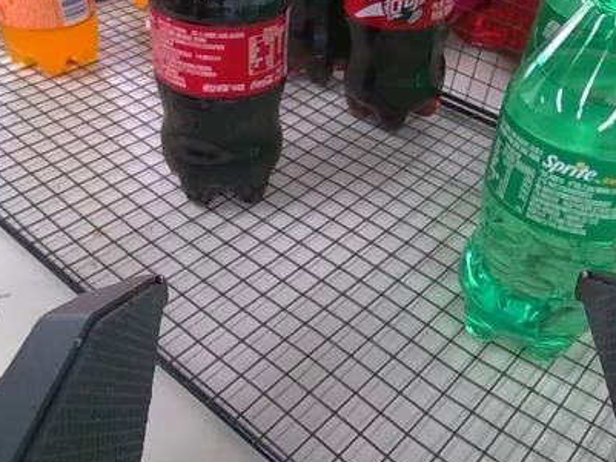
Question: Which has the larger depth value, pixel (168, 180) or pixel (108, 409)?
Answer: pixel (168, 180)

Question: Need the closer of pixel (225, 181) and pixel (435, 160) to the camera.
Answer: pixel (225, 181)

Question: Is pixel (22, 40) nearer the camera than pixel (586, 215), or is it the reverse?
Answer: pixel (586, 215)

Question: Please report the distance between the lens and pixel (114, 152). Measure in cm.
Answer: ~36.3 centimetres

